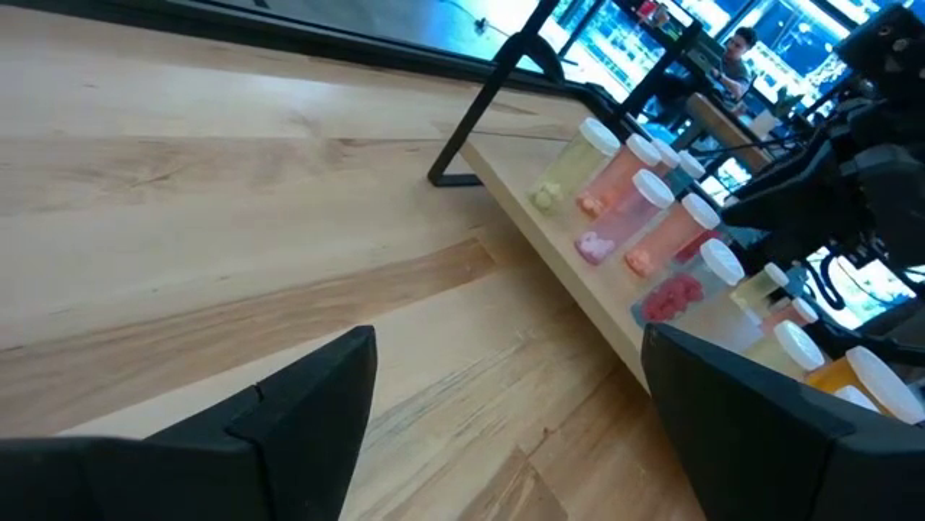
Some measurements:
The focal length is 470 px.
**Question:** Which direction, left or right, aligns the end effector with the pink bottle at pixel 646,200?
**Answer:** Right.

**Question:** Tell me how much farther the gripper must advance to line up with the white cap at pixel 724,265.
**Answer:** 13.8 cm.

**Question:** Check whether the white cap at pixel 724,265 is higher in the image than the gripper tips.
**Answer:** Yes.

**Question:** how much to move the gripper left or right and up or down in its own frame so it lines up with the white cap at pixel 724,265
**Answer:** 12.7 cm right, 3.0 cm down.

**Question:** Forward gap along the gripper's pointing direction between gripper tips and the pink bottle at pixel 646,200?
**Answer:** 16.9 cm.

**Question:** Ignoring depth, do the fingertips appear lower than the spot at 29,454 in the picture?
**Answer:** No.

